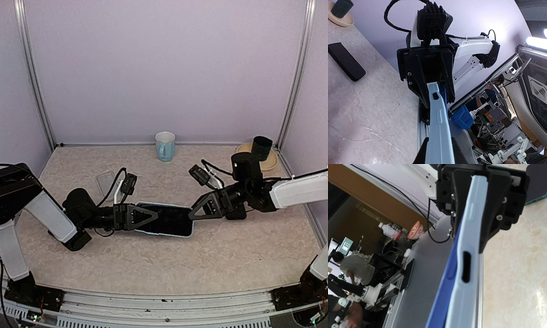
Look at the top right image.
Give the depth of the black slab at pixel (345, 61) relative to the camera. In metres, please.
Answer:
0.28 m
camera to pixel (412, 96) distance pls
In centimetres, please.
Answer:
57 cm
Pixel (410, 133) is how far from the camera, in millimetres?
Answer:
359 mm
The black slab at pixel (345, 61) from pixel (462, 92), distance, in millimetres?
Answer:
713 mm
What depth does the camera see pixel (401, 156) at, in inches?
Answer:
10 in
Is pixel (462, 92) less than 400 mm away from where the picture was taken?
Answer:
nope
